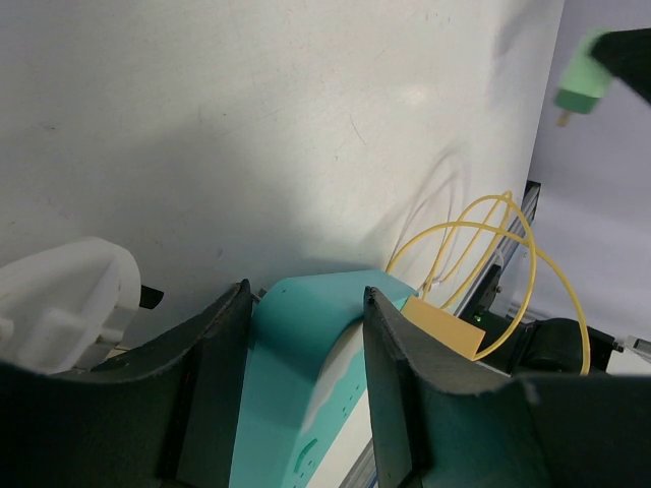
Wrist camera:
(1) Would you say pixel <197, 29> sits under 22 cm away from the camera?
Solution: Yes
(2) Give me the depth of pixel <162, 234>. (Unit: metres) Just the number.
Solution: 0.125
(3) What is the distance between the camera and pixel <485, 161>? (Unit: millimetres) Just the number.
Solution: 373
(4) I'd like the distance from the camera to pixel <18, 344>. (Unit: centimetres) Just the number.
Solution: 7.8
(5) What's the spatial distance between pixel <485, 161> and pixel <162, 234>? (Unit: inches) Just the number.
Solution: 13.0
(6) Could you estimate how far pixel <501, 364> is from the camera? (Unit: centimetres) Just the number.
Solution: 45.7
